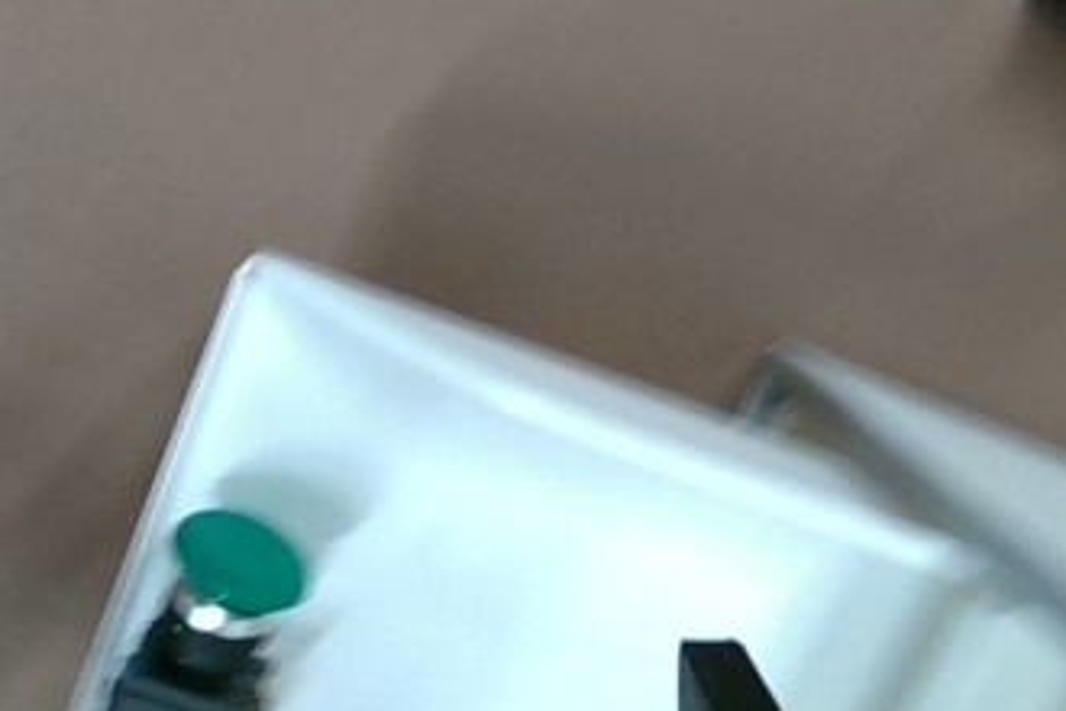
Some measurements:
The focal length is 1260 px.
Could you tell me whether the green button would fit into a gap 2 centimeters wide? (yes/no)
no

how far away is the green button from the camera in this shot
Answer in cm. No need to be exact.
34 centimeters

